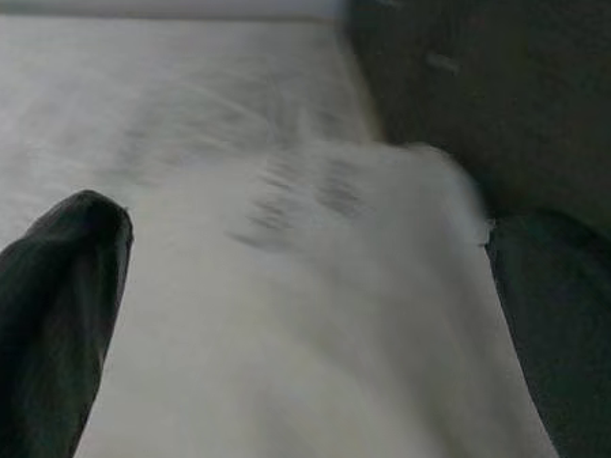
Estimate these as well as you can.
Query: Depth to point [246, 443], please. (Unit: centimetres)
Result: Close to 22.2 centimetres.
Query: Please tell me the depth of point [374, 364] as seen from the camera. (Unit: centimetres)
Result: Roughly 24.9 centimetres.
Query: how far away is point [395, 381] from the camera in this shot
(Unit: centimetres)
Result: Roughly 24.3 centimetres.
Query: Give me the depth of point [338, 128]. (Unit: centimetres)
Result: Somewhere near 82.4 centimetres.
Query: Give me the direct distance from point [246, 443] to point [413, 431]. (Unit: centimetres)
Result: approx 6.6 centimetres
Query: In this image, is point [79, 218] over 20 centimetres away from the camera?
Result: nope
